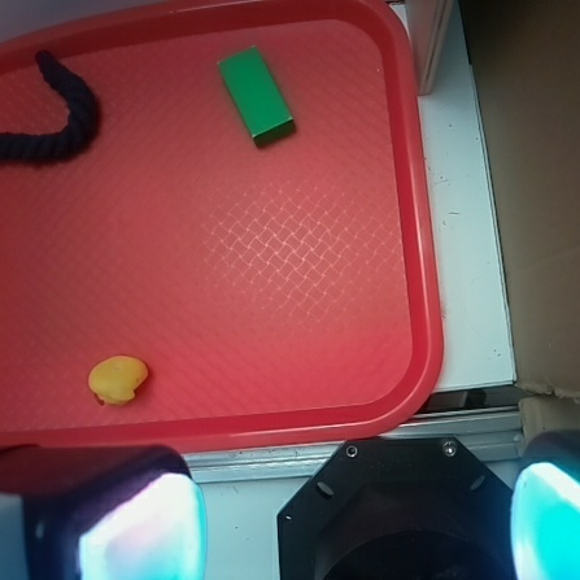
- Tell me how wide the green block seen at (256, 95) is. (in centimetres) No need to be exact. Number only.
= 3
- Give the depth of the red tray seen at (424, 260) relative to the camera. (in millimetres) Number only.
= 269
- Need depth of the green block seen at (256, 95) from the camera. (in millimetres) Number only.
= 284
